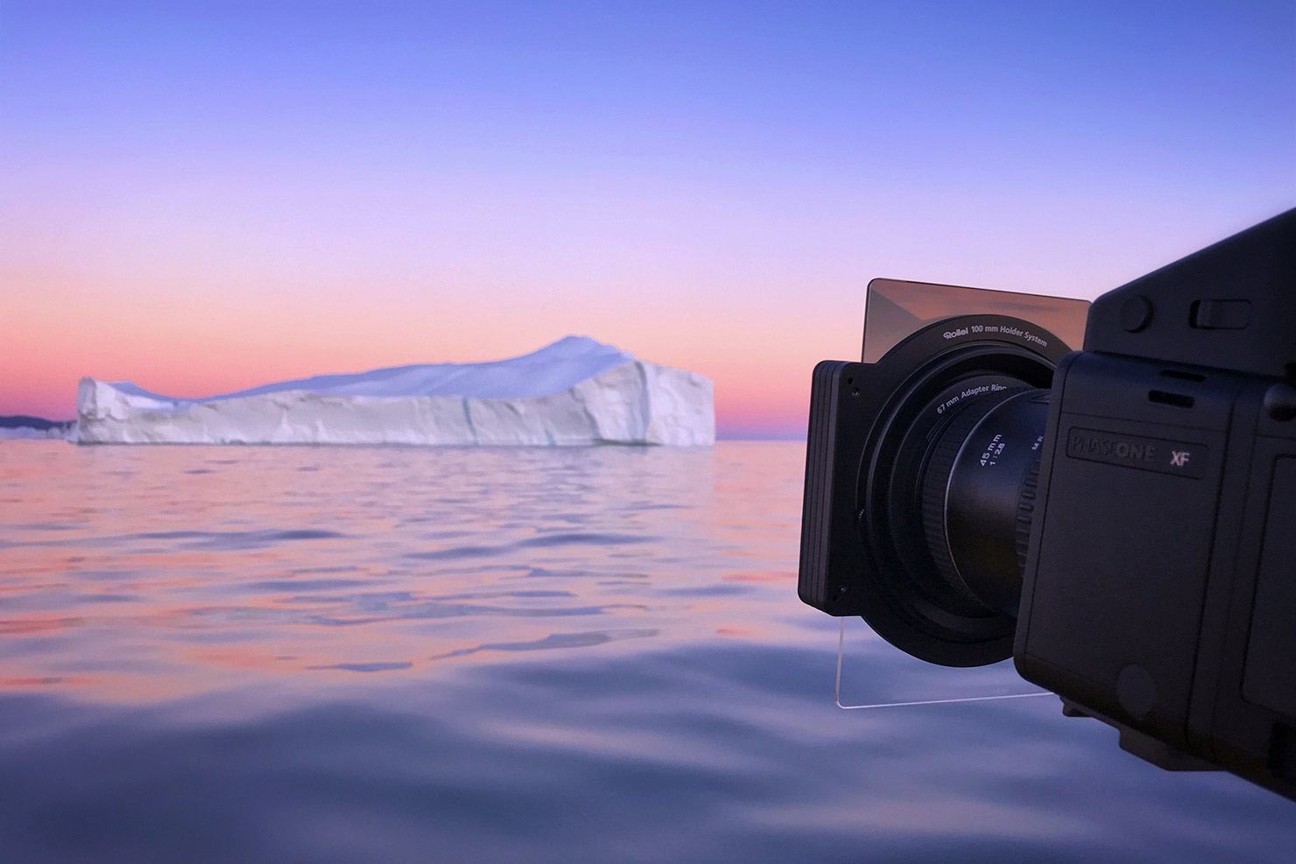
If I drew a straight line from the camera lens at (952, 488) to the spot at pixel (1214, 578), how long would it be (inches)? Answer in JSON.
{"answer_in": 3}

Checking: how far is the camera lens at (952, 488) from my camera right now (inches)? Answer in JSON.
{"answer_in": 15}

Less than 6.3 inches between the lens and the spot at pixel (1214, 578)? Answer in JSON.
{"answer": false}

Say the depth of the spot at pixel (957, 532). (Unit: inches) Answer in JSON.
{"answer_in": 15}

Need depth of the spot at pixel (836, 478) from the camera. (Unit: inches) Answer in JSON.
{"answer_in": 15}

How distant is the spot at pixel (836, 478) from the spot at pixel (1086, 502) (inches)? Answer in JSON.
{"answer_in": 3}

The spot at pixel (1086, 502) is how far from the camera (inches)? Answer in JSON.
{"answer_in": 14}

